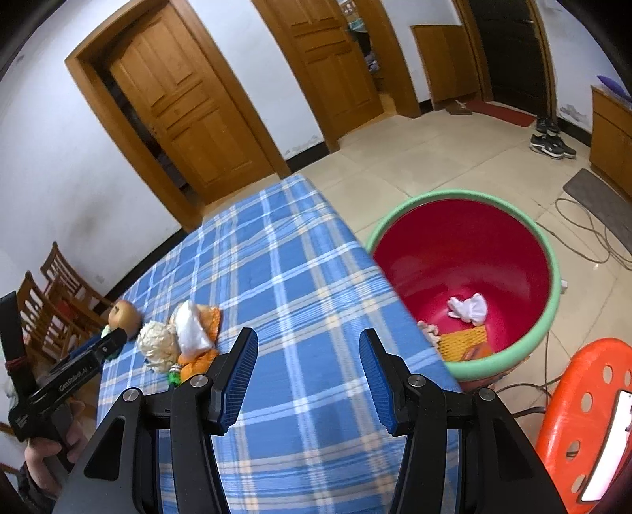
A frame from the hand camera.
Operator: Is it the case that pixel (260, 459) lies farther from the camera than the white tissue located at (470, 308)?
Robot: No.
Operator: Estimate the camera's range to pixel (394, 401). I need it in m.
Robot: 0.069 m.
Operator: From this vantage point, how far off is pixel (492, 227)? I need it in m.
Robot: 0.265 m.
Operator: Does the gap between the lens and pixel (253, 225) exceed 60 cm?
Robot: No.
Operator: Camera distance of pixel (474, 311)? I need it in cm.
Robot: 36.7 cm.
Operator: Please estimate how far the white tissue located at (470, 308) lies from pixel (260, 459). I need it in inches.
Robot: 16.1 in.
